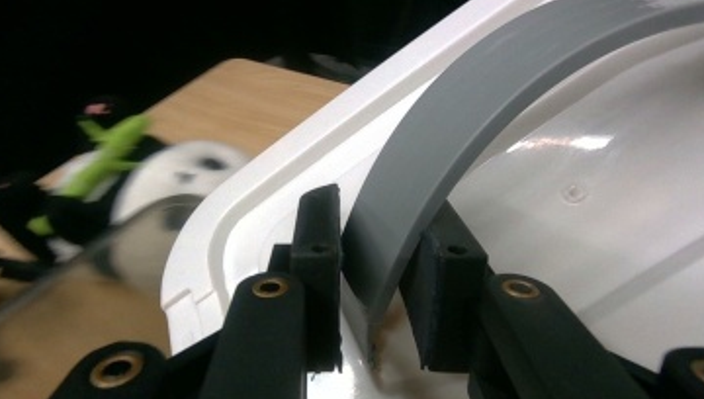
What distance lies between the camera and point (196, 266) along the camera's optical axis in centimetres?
13.5

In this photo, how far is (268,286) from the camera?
0.233 feet

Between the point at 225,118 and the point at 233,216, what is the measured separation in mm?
446

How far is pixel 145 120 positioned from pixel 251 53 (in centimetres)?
106.1

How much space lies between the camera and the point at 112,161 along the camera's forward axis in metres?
0.327

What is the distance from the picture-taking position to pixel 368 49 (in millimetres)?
1552

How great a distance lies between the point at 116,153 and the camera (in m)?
0.326

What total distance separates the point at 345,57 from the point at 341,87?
106.4 cm

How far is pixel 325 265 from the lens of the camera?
0.074 m

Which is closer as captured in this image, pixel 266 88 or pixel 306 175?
pixel 306 175

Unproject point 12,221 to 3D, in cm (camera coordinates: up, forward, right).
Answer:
(-1.8, 32.4, -27.3)

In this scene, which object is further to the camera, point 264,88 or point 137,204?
point 264,88

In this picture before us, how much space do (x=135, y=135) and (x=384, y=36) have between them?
53.87 inches

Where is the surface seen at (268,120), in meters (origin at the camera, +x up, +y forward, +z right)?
(0.102, 0.541, -0.107)

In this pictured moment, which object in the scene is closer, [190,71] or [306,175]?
[306,175]

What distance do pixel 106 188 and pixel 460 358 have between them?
337 millimetres

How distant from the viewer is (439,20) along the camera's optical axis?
1.626 metres

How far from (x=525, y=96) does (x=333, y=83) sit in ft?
1.747

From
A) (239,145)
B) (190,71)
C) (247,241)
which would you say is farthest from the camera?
(190,71)

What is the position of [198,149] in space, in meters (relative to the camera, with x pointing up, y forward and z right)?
(0.040, 0.335, -0.124)

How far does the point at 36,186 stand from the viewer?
0.331 m

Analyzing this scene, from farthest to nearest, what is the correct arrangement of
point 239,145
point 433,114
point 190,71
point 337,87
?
point 190,71 > point 337,87 > point 239,145 > point 433,114

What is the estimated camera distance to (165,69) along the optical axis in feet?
3.403
